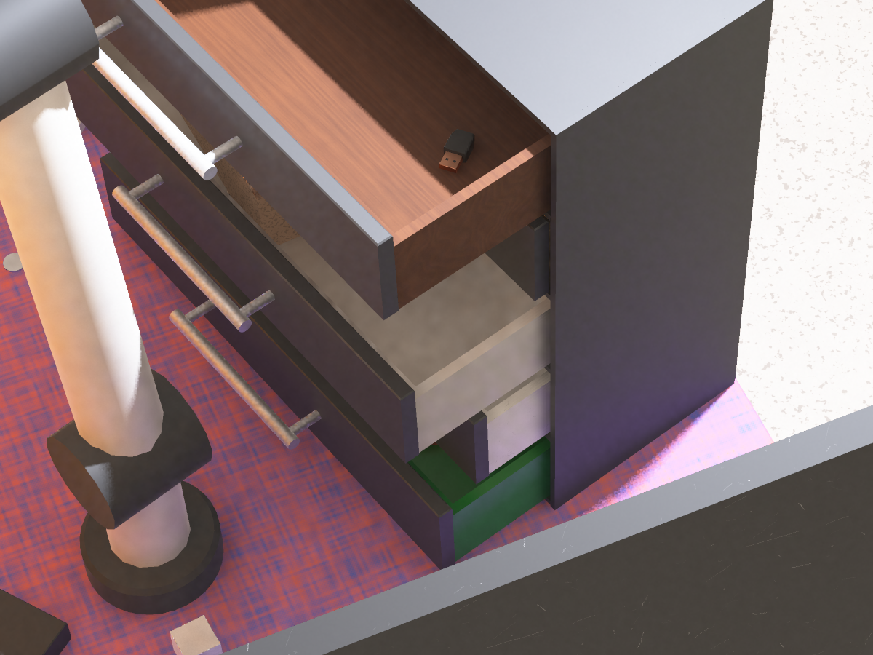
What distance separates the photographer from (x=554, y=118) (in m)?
1.644

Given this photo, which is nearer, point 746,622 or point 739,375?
point 746,622

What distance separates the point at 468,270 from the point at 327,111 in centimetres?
19.6

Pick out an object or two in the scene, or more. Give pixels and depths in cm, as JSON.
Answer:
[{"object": "USB stick", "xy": [457, 150], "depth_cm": 172.7}]

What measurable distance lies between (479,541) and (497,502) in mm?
41

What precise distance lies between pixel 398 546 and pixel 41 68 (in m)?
0.576

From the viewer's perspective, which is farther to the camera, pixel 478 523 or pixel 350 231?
pixel 478 523

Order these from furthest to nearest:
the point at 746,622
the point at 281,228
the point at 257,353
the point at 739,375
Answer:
the point at 739,375, the point at 257,353, the point at 281,228, the point at 746,622

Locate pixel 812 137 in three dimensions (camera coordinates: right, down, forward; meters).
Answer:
(0.468, -0.236, 3.290)

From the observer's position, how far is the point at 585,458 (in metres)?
1.967

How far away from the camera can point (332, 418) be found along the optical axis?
197.0 centimetres

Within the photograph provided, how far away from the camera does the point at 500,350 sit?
1.793 meters

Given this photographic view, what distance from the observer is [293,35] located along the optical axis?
180.4 centimetres

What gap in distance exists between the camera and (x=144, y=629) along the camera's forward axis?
1.945 meters

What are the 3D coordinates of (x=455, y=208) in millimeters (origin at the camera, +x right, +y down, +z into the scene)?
(11, -74, 1634)

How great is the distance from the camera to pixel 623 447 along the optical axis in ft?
6.558

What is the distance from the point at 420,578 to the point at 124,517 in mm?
605

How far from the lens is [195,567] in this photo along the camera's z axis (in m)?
1.933
